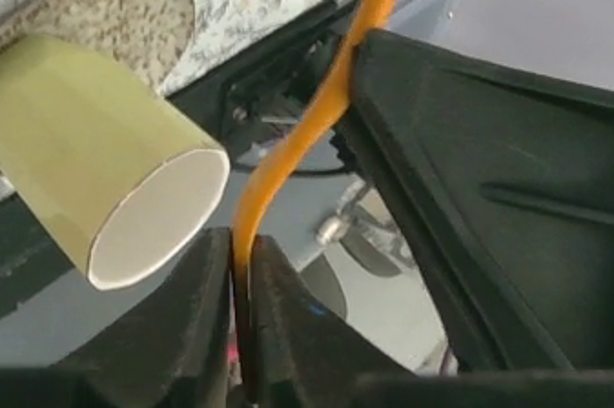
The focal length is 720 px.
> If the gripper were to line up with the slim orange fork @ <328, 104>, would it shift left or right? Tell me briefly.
Right.
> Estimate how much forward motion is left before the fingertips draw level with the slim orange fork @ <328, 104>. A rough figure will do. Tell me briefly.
Approximately 11 mm.
